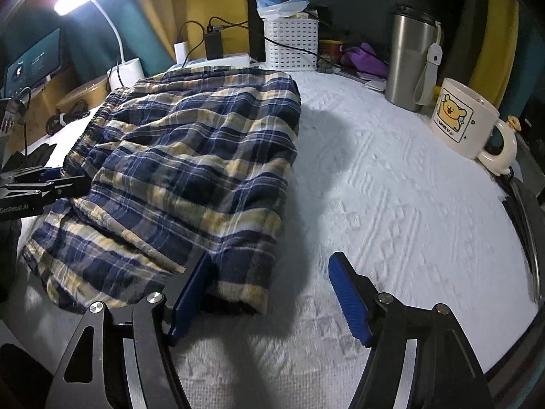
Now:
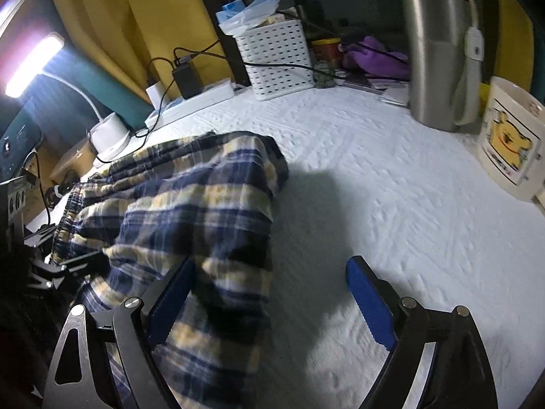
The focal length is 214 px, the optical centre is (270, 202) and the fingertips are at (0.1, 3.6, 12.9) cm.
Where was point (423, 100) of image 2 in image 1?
[394, 87]
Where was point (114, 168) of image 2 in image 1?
[169, 75]
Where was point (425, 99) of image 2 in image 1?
[396, 87]
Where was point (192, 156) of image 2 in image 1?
[242, 76]
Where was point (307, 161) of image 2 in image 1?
[311, 105]
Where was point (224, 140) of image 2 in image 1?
[266, 73]
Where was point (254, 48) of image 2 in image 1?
[281, 32]
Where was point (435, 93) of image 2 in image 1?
[404, 83]
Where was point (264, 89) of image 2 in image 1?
[279, 64]
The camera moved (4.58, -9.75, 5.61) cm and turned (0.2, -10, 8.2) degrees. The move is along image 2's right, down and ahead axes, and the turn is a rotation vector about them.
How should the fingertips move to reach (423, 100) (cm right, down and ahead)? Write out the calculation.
Match in image 1: (394, 87)
Lens distortion: too large to triangulate
Depth by eye ≈ 16.2 cm
Right of the camera ≈ 16.0 cm
Down from the camera ≈ -10.8 cm
From the fingertips = (right, down, depth) - fingertips = (16.0, -10.8, 16.2) - (0.1, 3.6, 12.9) = (15.9, -14.4, 3.3) cm
Would closing now pinch that exact spot? no
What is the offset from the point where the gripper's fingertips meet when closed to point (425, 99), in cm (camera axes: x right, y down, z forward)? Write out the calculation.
Match in image 1: (396, 87)
Lens distortion: too large to triangulate
Depth by eye ≈ 15.9 cm
Right of the camera ≈ 16.2 cm
Down from the camera ≈ -10.8 cm
From the fingertips = (right, down, depth) - fingertips = (16.2, -10.8, 15.9) - (0.1, 3.6, 12.9) = (16.1, -14.4, 3.0) cm
Would closing now pinch that exact spot? no
